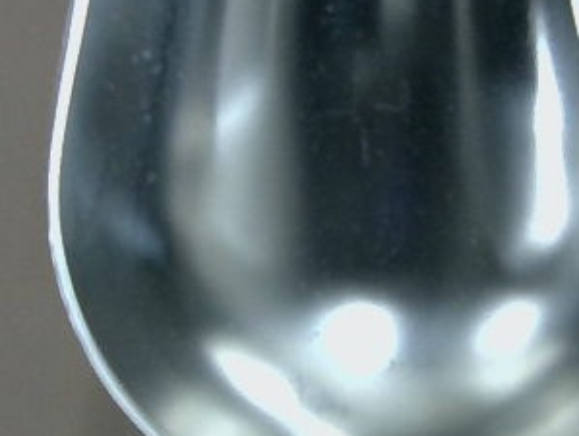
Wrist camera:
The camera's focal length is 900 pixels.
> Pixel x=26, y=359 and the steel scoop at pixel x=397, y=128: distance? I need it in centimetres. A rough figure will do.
17
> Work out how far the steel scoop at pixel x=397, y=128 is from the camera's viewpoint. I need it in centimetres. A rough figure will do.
18
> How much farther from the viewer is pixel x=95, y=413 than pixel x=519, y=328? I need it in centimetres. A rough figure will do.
13
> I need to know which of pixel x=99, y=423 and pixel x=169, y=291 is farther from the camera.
pixel x=99, y=423
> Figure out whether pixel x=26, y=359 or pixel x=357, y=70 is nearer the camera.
pixel x=357, y=70
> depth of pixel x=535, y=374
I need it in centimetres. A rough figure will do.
17
